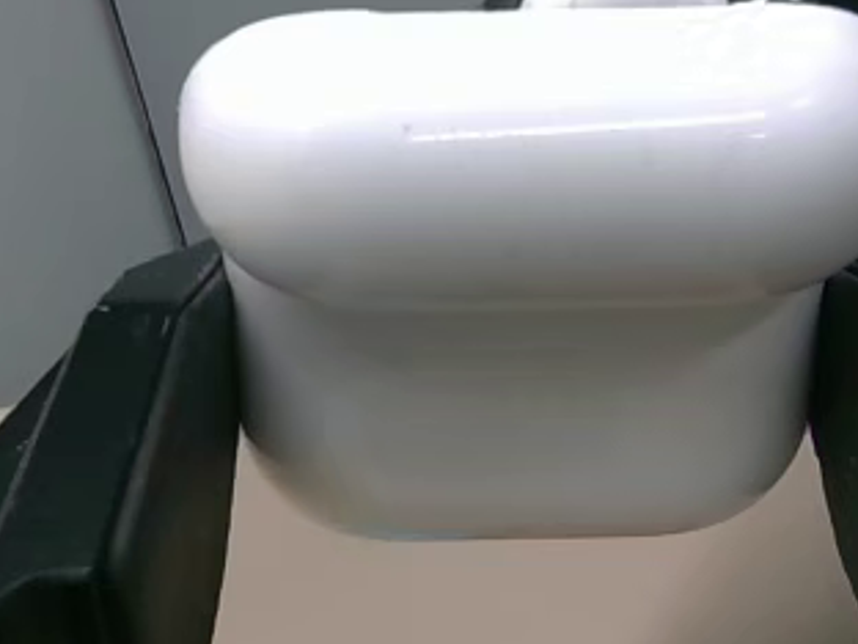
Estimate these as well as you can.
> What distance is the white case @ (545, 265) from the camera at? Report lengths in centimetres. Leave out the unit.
7
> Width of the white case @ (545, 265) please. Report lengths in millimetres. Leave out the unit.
46
